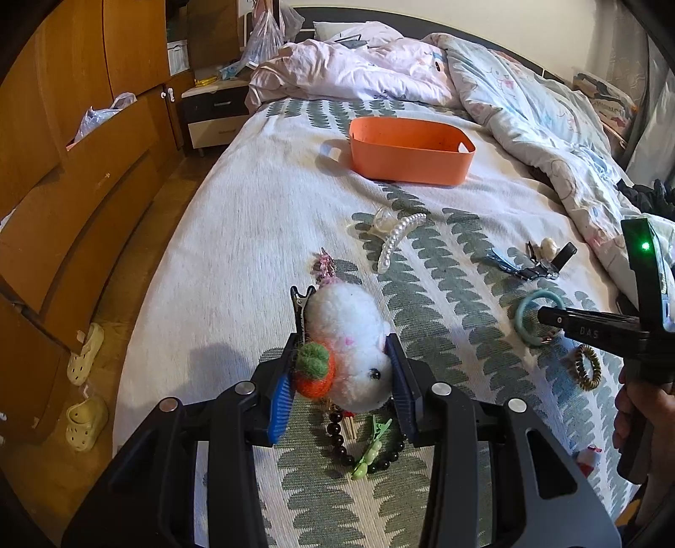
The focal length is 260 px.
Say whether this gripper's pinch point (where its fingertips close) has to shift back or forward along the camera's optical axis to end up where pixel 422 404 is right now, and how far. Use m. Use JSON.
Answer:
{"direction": "back", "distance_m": 0.061}

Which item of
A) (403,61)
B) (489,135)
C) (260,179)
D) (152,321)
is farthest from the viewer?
(403,61)

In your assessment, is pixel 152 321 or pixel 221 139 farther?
pixel 221 139

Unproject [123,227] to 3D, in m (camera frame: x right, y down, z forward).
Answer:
(-0.786, -0.173, 0.698)

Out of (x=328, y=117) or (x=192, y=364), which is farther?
(x=328, y=117)

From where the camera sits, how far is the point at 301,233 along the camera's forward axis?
28.7 cm

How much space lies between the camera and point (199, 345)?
0.651 feet

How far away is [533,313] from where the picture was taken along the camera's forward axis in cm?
22.2

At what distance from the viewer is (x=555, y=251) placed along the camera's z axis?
10.81 inches

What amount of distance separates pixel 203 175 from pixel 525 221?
1.36 m

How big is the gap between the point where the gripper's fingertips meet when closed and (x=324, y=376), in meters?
0.05

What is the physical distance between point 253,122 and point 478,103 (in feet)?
2.28

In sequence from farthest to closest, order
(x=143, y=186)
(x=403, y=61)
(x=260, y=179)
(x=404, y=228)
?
(x=143, y=186)
(x=403, y=61)
(x=260, y=179)
(x=404, y=228)

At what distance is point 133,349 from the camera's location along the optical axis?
203 millimetres

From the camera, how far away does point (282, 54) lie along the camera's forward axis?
617 millimetres

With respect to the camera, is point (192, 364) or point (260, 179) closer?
point (192, 364)

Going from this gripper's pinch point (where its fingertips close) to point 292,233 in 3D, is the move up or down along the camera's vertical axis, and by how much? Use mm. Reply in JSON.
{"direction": "up", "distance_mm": 80}

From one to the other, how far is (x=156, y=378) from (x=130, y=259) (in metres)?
0.90

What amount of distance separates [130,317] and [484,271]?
94.6 centimetres

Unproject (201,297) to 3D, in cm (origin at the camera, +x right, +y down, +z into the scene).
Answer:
(-13.4, 2.2, 23.0)

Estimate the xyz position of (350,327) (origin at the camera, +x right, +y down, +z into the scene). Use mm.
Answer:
(5, 20, 99)

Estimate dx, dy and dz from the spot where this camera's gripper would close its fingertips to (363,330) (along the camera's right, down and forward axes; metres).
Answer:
(0.010, -0.013, -0.030)

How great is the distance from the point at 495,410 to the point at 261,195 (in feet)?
1.12

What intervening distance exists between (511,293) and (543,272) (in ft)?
0.25

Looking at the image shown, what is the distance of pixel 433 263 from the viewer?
282mm

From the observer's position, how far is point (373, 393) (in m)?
0.09

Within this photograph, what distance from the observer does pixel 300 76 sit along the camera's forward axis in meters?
0.62
